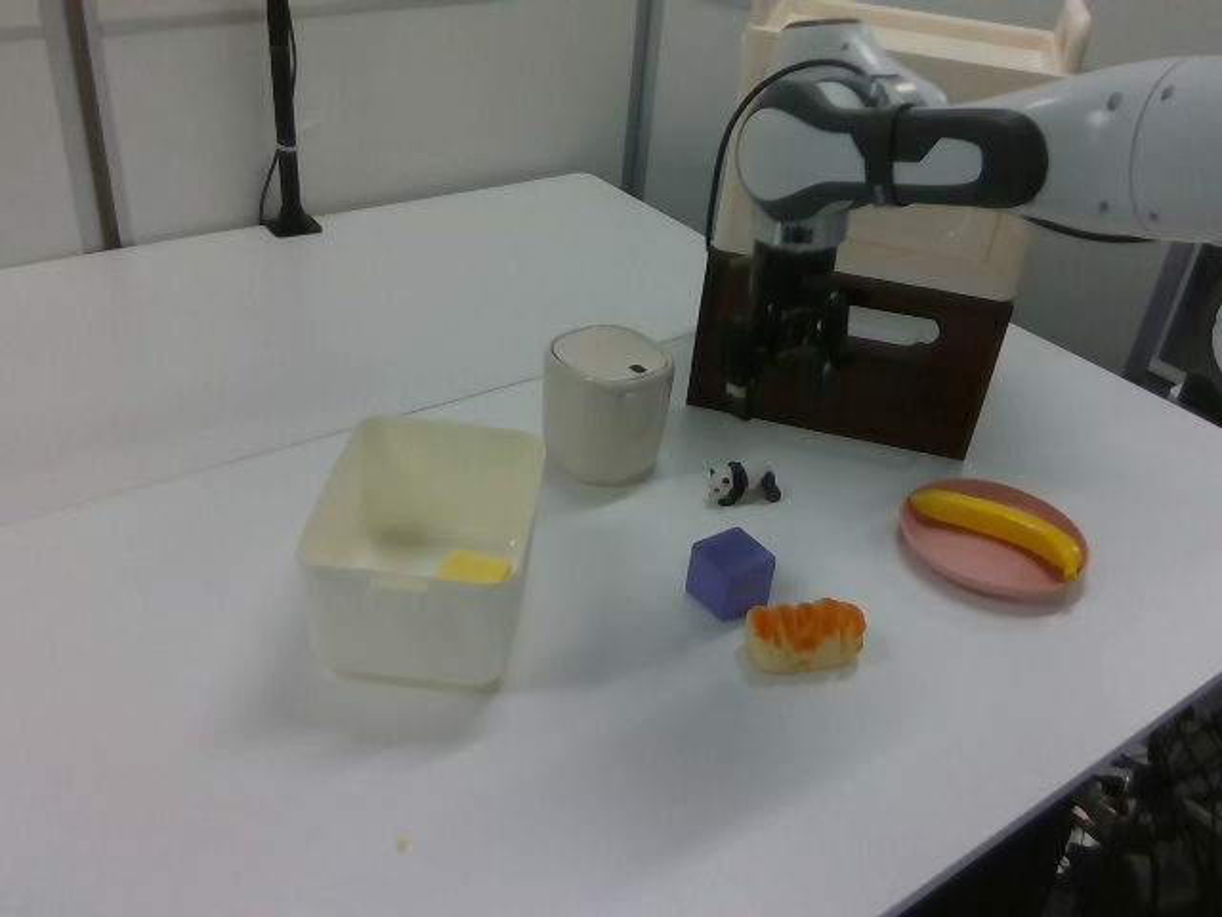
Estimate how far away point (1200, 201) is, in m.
0.666
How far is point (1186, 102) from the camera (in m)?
0.663
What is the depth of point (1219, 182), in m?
0.651
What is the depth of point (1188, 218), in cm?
68.0
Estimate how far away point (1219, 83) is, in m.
0.656
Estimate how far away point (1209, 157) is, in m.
0.651
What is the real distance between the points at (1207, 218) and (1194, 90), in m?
0.073
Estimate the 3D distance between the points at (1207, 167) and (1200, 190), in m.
0.014
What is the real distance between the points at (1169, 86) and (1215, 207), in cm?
7.7
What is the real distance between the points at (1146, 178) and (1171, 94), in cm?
4.8
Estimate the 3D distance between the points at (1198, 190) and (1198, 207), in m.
0.011
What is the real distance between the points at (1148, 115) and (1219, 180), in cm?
5.9
